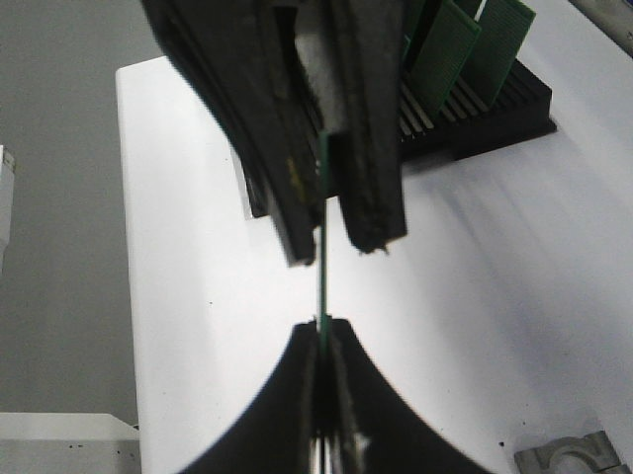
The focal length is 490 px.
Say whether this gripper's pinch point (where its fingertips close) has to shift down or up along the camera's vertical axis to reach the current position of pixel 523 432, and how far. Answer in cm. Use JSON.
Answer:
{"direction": "down", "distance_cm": 9.1}

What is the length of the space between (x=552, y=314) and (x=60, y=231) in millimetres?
1098

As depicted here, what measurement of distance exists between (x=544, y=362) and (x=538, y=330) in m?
0.022

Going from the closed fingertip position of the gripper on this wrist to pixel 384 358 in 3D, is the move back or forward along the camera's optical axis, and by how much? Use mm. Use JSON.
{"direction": "forward", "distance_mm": 210}

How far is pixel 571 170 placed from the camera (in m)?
0.398

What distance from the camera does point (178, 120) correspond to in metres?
0.480

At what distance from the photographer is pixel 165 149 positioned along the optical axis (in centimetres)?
45.9

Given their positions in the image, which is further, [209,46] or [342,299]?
[342,299]

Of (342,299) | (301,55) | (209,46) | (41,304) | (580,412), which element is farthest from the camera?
(41,304)

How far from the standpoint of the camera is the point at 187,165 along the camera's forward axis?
0.445 metres

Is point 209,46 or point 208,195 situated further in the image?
point 208,195

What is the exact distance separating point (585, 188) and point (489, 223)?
0.084 meters

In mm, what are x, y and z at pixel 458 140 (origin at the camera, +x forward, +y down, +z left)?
(407, -71, -121)

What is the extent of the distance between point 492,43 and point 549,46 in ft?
0.450

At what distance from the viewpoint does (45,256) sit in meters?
1.106

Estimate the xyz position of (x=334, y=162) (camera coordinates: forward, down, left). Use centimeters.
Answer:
(11.0, -1.4, -0.5)

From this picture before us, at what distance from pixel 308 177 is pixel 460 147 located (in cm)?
34.6

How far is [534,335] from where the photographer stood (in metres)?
0.324

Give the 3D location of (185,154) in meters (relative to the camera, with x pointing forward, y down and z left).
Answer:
(0.453, -0.066, 0.119)

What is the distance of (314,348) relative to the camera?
0.321ft

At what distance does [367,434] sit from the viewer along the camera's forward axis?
2.75 inches

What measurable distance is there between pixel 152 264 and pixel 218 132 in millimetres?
148

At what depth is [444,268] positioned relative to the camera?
360 mm

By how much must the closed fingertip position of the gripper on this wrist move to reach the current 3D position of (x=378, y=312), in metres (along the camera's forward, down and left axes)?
(0.229, 0.030, -0.043)

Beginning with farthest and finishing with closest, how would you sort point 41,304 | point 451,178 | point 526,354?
point 41,304, point 451,178, point 526,354

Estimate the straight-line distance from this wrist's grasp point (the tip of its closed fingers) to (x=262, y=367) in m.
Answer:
0.226

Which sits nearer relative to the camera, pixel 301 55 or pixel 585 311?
pixel 301 55
